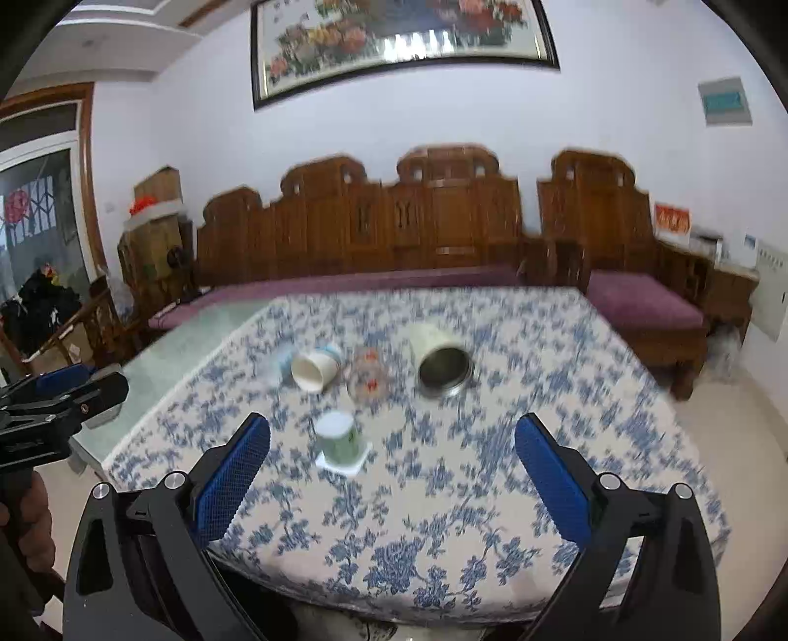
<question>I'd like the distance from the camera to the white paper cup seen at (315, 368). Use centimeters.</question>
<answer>The depth is 49.4 cm.</answer>
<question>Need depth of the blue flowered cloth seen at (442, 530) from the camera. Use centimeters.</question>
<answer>Its depth is about 26.6 cm.</answer>
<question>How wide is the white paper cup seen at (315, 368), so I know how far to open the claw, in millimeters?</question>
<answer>That'd be about 90 mm.</answer>
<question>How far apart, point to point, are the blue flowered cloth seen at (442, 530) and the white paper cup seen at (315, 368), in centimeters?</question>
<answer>I get 32.5 cm.</answer>
